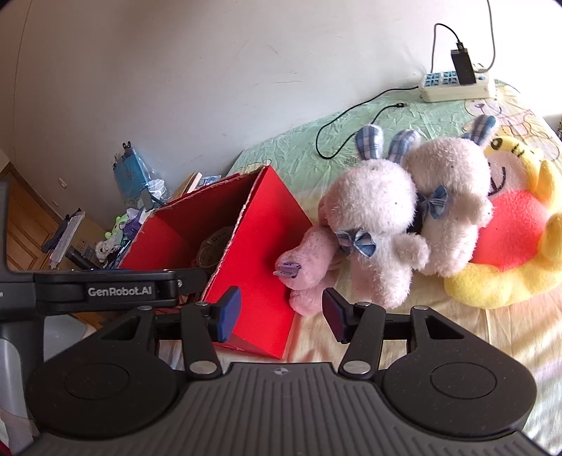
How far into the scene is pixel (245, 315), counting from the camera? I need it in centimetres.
About 24.5 centimetres
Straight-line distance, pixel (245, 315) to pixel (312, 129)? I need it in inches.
About 21.1 inches
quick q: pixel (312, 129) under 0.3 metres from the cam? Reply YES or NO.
NO
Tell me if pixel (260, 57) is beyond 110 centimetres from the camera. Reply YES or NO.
NO
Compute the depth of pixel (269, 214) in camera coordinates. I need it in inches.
About 11.8 inches
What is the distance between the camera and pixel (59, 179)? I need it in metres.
About 1.341 metres
